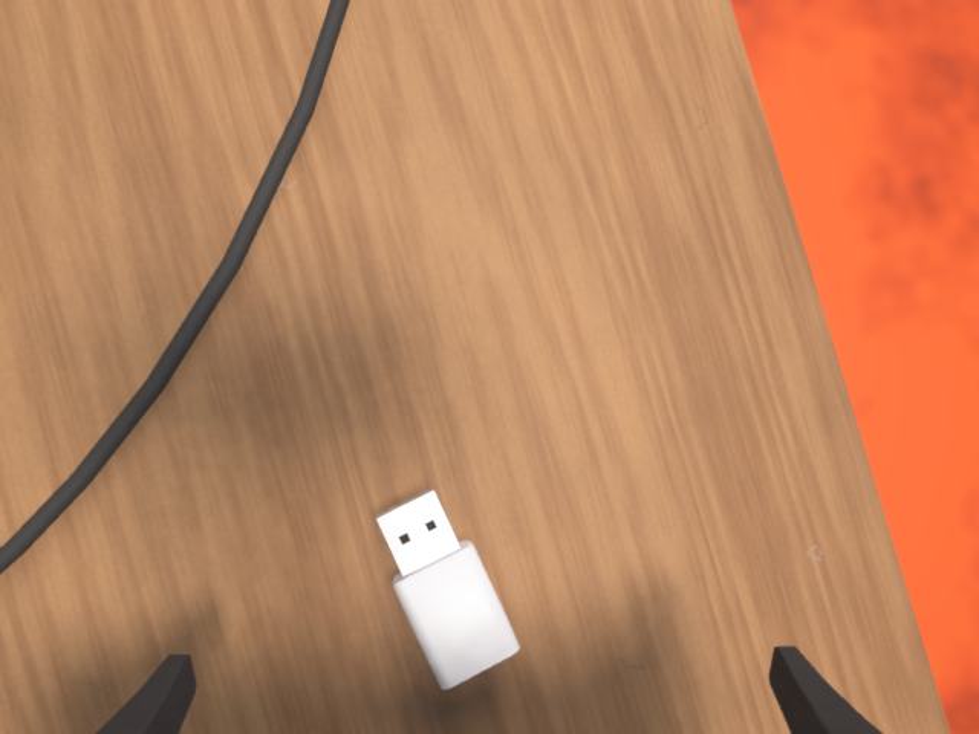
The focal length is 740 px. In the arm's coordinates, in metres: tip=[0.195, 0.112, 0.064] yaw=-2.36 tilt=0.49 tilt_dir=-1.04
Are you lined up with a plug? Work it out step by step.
Plug: at (445, 591)
Where the gripper would land: (463, 615)
Error right in the image ≈ -0.003 m
Error up in the image ≈ 0.004 m
Image right, in the arm's axes = (cos(yaw), sin(yaw)) = (cos(-2.36), sin(-2.36)) = (-0.710, -0.704)
Image up, in the arm's axes = (-sin(yaw), cos(yaw)) = (0.704, -0.710)
Move = error right * image right + error up * image up = -0.003 * (-0.710, -0.704) + 0.004 * (0.704, -0.710) = (0.005, -0.001) m
Target = tip + move = (0.195, 0.112) + (0.005, -0.001) = (0.200, 0.111) m
Distance to move = sqrt(0.005^2 + (-0.001)^2) = 0.005 m
Lined up (within 0.02 m)? 0.005 < 0.02, so yes
